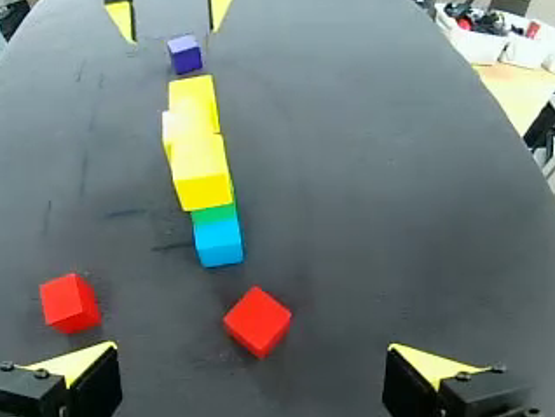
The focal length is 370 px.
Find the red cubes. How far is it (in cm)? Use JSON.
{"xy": [259, 318], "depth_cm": 21.4}
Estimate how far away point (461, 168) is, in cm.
30.8
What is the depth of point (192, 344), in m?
0.23
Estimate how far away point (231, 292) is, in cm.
25.5
